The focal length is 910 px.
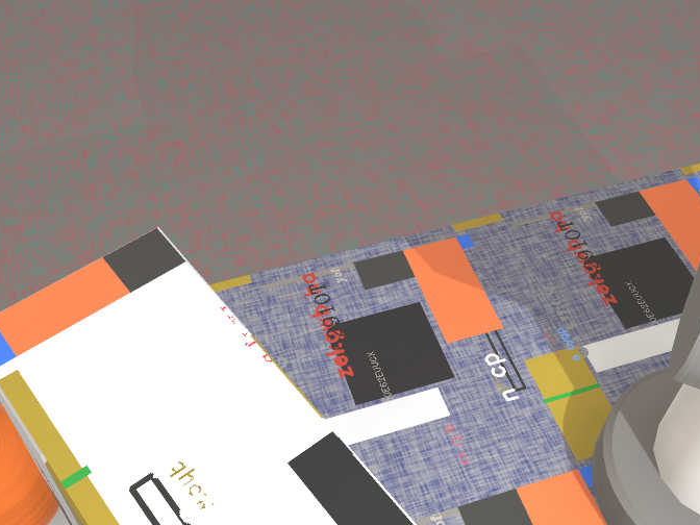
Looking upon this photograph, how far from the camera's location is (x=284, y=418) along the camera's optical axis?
8.83 inches

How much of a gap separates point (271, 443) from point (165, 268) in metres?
0.062

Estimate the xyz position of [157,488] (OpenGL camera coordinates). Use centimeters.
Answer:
(-4.5, -5.3, -21.2)

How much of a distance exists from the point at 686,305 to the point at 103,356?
29.4 cm

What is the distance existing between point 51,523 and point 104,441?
30.7 cm

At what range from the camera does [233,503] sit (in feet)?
0.689

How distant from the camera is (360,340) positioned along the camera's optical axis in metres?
0.570

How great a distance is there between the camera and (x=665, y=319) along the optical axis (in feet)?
1.917

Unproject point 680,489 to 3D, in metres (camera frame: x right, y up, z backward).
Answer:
(0.168, -0.115, -0.465)

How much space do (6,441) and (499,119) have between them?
4.659 feet

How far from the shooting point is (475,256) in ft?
2.012

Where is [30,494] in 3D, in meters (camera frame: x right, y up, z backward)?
(-0.157, -0.114, -0.445)

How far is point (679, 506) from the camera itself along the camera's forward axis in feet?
1.536

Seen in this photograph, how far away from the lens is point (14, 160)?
1650 mm

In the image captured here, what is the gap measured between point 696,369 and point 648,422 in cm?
14.0

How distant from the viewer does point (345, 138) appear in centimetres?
170.3

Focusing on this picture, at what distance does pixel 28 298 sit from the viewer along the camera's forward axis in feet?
0.805
